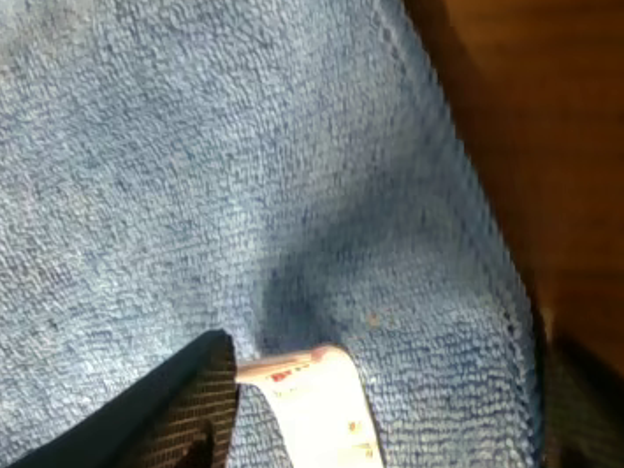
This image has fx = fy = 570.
- hmm, the white label at pixel <324, 412>... left of my hand or right? Use a full sentence. Don't guess: give "can't see it" if it isn't shown.
- Compared with the jaws, the white label at pixel <324, 412> is off to the left.
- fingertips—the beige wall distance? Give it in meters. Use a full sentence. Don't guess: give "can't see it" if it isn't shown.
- can't see it
